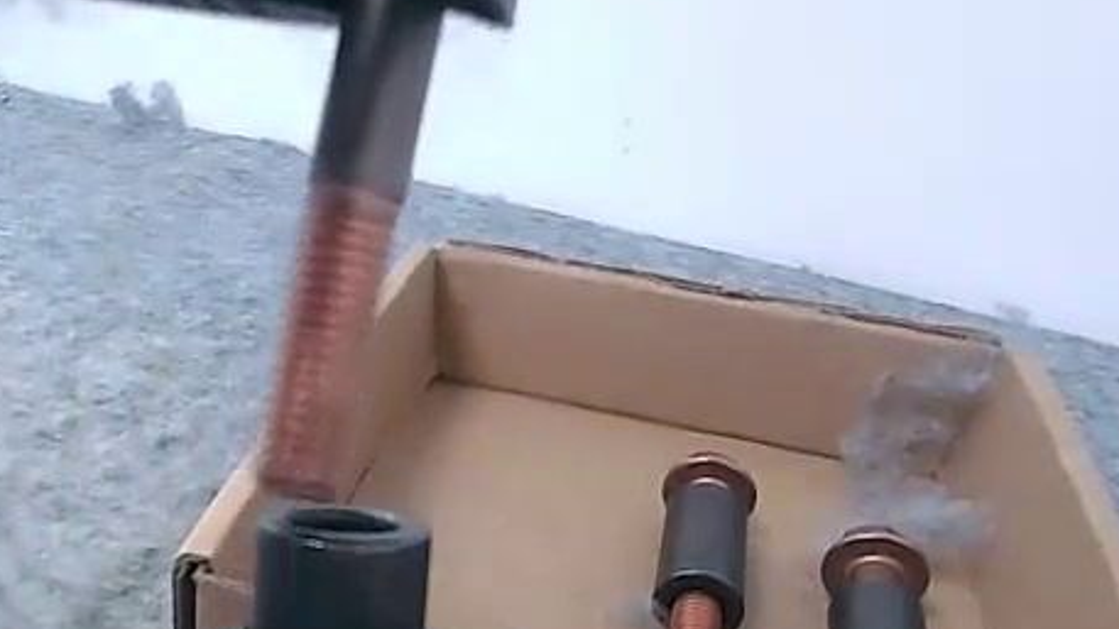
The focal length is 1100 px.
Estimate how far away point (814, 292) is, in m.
0.41
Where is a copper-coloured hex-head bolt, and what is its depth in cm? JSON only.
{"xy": [708, 493], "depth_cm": 25.7}
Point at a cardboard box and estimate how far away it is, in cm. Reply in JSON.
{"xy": [539, 387], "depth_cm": 31.1}
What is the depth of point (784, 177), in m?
0.41
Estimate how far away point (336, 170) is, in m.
0.10
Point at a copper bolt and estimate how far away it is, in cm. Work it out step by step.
Location: (344, 248)
Endpoints: (295, 497), (357, 190)
Size in pixels = √((357 − 295)² + (497 − 190)²) = 313 px
Actual size ≈ 3.0 cm
Depth = focal length × actual size ÷ size in pixels = 1100 × 3.0 ÷ 313 = 10.5 cm
